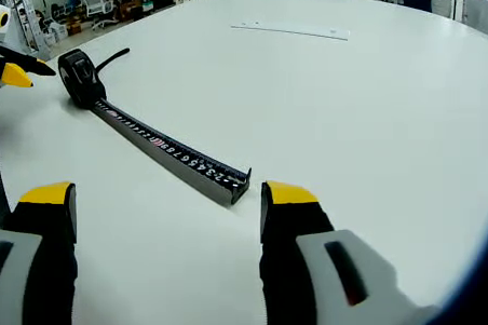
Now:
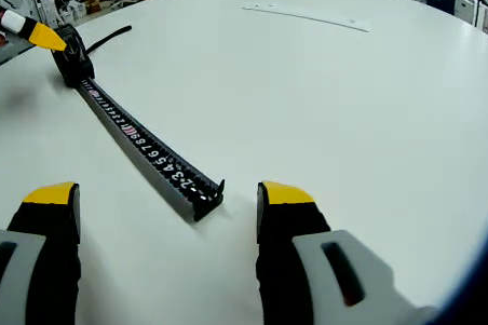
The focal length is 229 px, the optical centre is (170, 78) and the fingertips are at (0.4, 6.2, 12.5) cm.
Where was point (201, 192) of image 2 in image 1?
[233, 180]
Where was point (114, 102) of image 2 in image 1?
[135, 119]
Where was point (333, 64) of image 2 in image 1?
[320, 72]
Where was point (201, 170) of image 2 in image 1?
[228, 164]
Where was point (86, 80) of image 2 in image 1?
[100, 101]
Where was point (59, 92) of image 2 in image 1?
[73, 113]
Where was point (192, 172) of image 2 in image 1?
[222, 167]
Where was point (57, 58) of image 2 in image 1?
[67, 83]
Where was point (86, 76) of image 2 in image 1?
[99, 97]
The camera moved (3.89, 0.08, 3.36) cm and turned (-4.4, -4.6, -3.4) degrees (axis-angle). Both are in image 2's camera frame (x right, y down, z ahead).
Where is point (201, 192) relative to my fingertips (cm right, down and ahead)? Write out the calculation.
In image 1: (233, 180)
Lens distortion: too large to triangulate
Depth by eye ≈ 12.8 cm
Right of the camera ≈ 1.9 cm
Down from the camera ≈ 7.0 cm
Offset = (right, down, depth) - fingertips = (1.9, 7.0, 12.8) - (0.4, 6.2, 12.5) = (1.5, 0.8, 0.3) cm
Is that point where the fingertips would close? yes
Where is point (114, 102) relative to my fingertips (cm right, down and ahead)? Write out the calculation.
In image 1: (135, 119)
Lens distortion: small
Corrected for the turn = (135, 119) rotated by (4.4, 4.6, 3.4) degrees = (152, 99)
Shift in x = 152 - 114 = 38 px
Pixels from centre = 152 - 170 = -18 px
Depth = (focal length · move right - pixels from centre · move ahead) / shift = (229 · 3.89 - (-18) · 3.36) / 38 = (890.81 - (-60.48)) / 38 = 951.29 / 38 = 25.0 cm
Right of the camera = (x - centre x) · depth / focal length = (114 - 170) · 25.0 / 229 = -6.1 cm
Down from the camera = (y - centre y) · depth / focal length = (102 - 78) · 25.0 / 229 = 2.6 cm
Offset = (right, down, depth) - fingertips = (-6.1, 2.6, 25.0) - (0.4, 6.2, 12.5) = (-6.5, -3.6, 12.5) cm
Is that point where the fingertips would close? no
